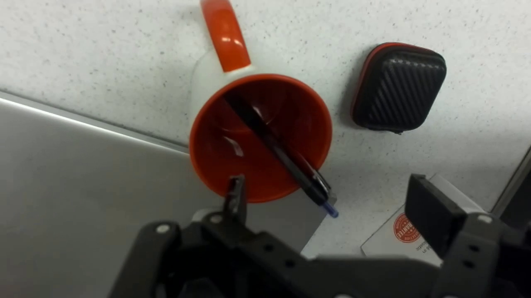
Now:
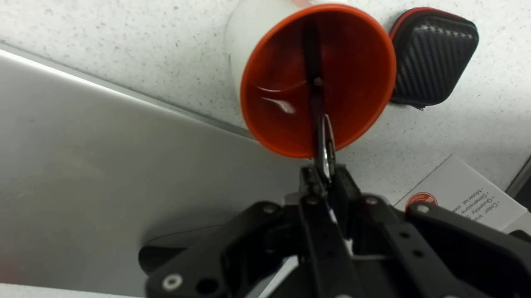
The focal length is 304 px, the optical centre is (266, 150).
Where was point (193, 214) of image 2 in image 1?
hidden
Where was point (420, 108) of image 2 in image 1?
[398, 133]
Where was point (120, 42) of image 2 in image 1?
[111, 85]
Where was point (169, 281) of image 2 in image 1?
on the gripper
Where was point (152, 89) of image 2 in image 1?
[143, 125]
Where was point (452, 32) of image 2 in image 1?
[419, 64]
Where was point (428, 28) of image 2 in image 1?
[396, 62]
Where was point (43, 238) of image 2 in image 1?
[43, 267]
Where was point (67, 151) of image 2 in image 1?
[64, 186]
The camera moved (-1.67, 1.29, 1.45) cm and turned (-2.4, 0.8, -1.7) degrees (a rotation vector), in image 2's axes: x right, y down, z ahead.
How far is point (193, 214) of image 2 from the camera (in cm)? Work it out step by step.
Match in image 1: hidden, so can't triangulate
Depth: about 28.7 cm
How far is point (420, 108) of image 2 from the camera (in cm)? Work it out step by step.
Match in image 1: (398, 133)
Lens distortion: small
Corrected for the turn = (398, 133) rotated by (2.4, -0.8, 1.7) degrees = (394, 124)
Shift in x = 394 - 420 = -26 px
Pixels from centre = 394 - 266 = 128 px
Depth = (focal length * move right - pixels from centre * move ahead) / shift = (304 * (-1.67) - 128 * 1.45) / (-26) = (-507.68 - 185.6) / (-26) = -693.28 / (-26) = 26.7 cm
